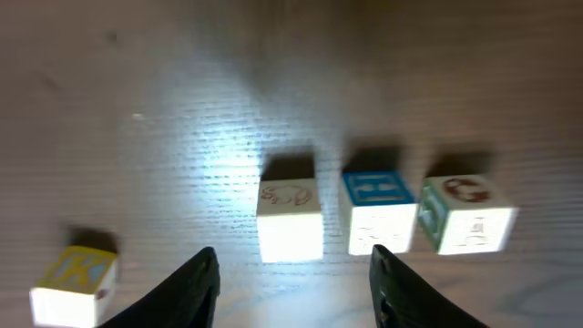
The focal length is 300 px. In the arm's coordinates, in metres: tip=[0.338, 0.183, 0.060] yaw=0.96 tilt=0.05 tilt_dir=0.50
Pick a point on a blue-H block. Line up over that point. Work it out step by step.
Blue-H block: at (377, 188)
Where the gripper would land: (283, 169)
Gap right in the image ~ 0.047 m
Gap up in the image ~ -0.004 m
Image right, in the arm's axes = (cos(yaw), sin(yaw)) = (cos(0.96), sin(0.96)) = (0.574, 0.819)
Image up, in the arm's axes = (-sin(yaw), cos(yaw)) = (-0.819, 0.574)
Move = gap right * image right + gap up * image up = 0.047 * (0.574, 0.819) + (-0.004) * (-0.819, 0.574) = (0.030, 0.036) m
New position = tip + move = (0.338, 0.183) + (0.030, 0.036) = (0.368, 0.219) m
Distance to move = sqrt(0.030**2 + 0.036**2) = 0.047 m
Already lined up (within 0.02 m)? 0.047 >= 0.02, so no
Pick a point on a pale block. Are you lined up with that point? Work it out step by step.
Pale block: at (290, 226)
Where the gripper would land: (283, 169)
Gap right in the image ~ 0.002 m
Gap up in the image ~ -0.015 m
Image right, in the arm's axes = (cos(yaw), sin(yaw)) = (cos(0.96), sin(0.96)) = (0.574, 0.819)
Image up, in the arm's axes = (-sin(yaw), cos(yaw)) = (-0.819, 0.574)
Move = gap right * image right + gap up * image up = 0.002 * (0.574, 0.819) + (-0.015) * (-0.819, 0.574) = (0.013, -0.007) m
New position = tip + move = (0.338, 0.183) + (0.013, -0.007) = (0.351, 0.176) m
Distance to move = sqrt(0.013**2 + (-0.007)**2) = 0.015 m
Lined up (within 0.02 m)? 0.015 < 0.02, so yes
